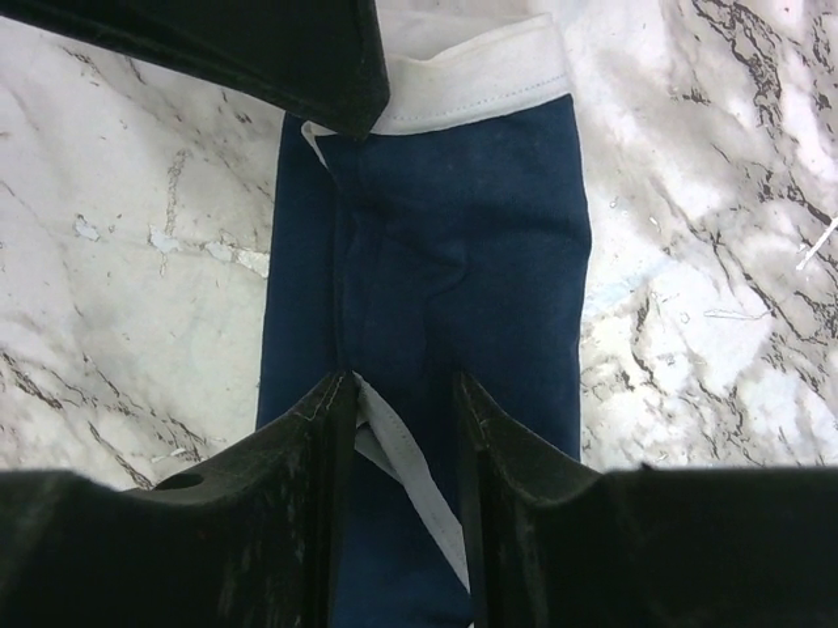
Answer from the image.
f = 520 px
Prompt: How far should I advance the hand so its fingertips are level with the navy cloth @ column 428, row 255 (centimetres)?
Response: 1.8 cm forward.

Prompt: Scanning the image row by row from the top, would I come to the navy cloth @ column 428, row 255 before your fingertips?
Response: Yes.

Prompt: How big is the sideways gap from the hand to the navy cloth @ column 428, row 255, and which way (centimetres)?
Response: Should be 0.7 cm to the right.

